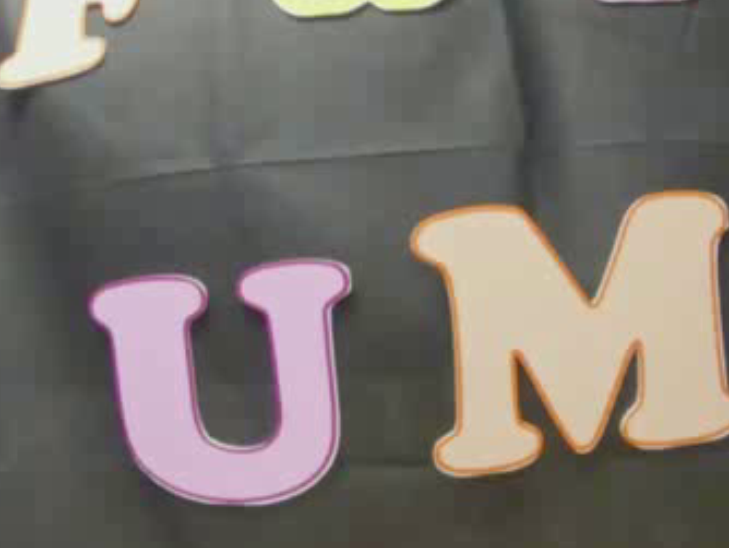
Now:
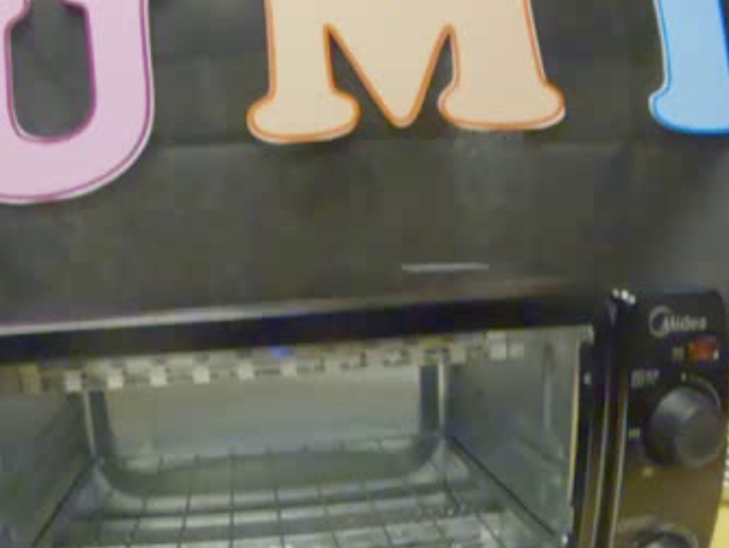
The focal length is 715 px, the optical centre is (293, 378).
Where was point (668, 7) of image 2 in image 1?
out of view
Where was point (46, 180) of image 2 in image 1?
[236, 486]
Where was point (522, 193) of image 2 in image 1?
[694, 498]
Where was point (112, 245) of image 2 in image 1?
[300, 547]
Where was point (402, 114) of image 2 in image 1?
[585, 441]
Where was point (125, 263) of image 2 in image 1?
out of view
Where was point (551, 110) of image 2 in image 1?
out of view
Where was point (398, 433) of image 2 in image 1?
out of view
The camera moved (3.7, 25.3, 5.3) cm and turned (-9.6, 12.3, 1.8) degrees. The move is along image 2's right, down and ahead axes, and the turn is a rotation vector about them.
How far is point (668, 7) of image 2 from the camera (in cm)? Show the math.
Match in image 1: out of view, so can't triangulate
Estimated depth: about 68.3 cm
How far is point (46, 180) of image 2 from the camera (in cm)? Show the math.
Match in image 1: (236, 486)
Lens distortion: too large to triangulate
Estimated depth: about 70.3 cm
